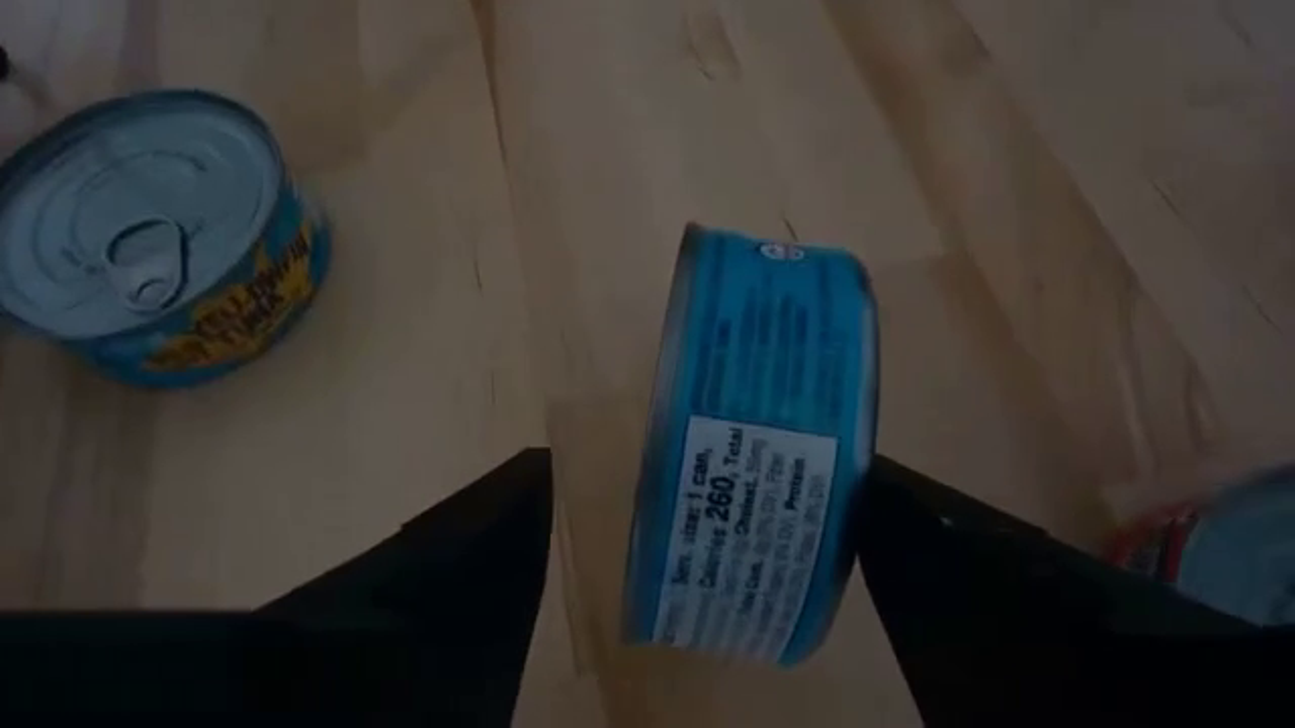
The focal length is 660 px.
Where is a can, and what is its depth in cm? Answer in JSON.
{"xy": [164, 233], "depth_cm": 17.4}
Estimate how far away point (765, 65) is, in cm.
23.9
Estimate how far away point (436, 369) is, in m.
0.188
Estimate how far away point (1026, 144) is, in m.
0.221
